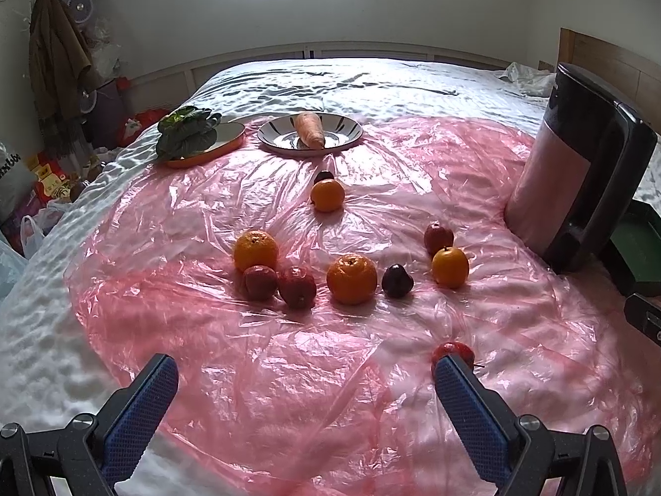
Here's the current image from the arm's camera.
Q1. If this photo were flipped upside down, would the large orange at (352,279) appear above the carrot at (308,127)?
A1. yes

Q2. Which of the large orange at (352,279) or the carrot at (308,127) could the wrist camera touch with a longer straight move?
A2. the carrot

